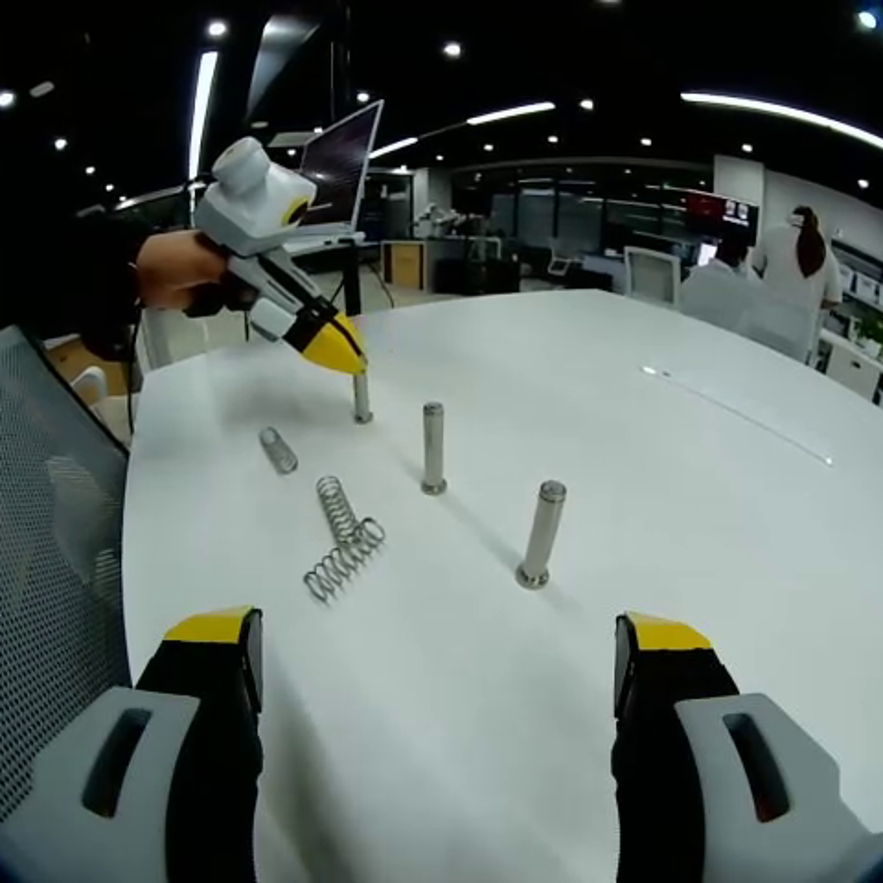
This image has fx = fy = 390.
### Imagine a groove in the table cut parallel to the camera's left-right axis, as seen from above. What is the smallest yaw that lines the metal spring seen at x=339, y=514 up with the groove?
about 63 deg

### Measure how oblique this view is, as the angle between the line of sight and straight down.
about 59 deg

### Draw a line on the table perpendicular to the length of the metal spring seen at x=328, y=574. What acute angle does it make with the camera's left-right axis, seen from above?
about 32 deg

